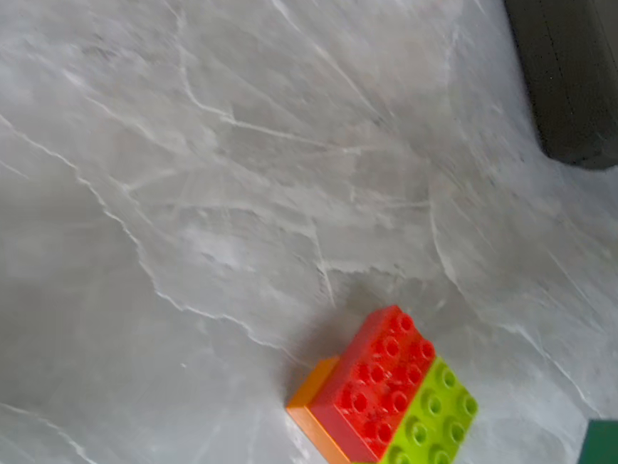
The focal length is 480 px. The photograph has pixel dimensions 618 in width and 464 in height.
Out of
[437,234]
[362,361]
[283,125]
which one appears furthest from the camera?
[437,234]

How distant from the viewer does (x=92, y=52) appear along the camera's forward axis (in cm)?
23.6

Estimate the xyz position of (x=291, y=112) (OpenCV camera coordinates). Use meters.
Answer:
(-0.013, -0.069, 0.298)

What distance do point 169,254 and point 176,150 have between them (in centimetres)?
5.4

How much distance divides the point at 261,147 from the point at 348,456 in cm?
15.8

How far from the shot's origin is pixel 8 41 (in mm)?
213

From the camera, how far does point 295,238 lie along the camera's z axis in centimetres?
27.1

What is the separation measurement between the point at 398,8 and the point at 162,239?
0.904ft

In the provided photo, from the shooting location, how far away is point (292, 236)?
27.0cm

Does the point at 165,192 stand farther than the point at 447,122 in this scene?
No

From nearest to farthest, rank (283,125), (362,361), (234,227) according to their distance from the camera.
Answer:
(362,361)
(234,227)
(283,125)

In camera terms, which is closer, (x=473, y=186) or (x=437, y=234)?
(x=437, y=234)

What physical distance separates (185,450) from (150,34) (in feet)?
0.667

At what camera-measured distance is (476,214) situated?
14.35 inches

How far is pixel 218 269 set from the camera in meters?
0.239

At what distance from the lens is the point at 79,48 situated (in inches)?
9.17

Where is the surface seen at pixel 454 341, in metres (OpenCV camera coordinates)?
(0.087, 0.063, 0.313)

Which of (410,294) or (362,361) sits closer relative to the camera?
(362,361)

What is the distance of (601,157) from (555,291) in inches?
4.67

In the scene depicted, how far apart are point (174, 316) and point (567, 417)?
0.279 meters

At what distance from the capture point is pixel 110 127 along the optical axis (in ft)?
0.752

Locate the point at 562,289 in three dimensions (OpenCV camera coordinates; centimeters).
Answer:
(18.6, 4.0, 39.2)

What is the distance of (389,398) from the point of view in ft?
0.719
